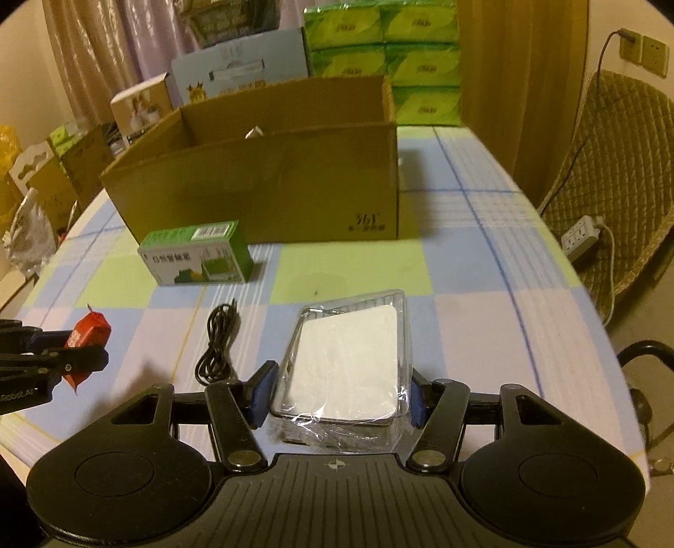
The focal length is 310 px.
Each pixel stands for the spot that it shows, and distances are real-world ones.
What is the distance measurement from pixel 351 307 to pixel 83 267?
18.41 inches

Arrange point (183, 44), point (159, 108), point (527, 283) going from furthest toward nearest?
1. point (183, 44)
2. point (159, 108)
3. point (527, 283)

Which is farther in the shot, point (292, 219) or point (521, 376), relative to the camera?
point (292, 219)

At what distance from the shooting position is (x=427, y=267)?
0.292 m

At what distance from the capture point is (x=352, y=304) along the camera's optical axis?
0.142 m

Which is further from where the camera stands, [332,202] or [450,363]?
[332,202]

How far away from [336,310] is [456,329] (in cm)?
14.1

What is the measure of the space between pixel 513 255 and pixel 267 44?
0.530 m

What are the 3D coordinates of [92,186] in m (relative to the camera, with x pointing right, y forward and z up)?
(-1.069, 1.018, 0.458)

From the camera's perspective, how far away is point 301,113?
1.348 ft

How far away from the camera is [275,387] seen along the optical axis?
4.82 inches

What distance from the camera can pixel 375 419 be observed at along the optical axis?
106 mm

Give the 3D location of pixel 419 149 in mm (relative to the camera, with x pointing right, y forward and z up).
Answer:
(133, 459, 228)

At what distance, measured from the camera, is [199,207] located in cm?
30.6

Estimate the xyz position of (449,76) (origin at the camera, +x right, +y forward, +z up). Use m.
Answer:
(0.199, 0.435, 0.379)

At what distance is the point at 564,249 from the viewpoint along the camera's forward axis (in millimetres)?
630

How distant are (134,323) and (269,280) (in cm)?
15.9

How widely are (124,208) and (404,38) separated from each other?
50.4 centimetres

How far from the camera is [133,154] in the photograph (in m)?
0.324

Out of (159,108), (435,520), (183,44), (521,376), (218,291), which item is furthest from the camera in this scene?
(183,44)

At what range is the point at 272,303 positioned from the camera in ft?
0.931

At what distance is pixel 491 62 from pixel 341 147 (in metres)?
0.675

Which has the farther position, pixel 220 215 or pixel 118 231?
pixel 118 231
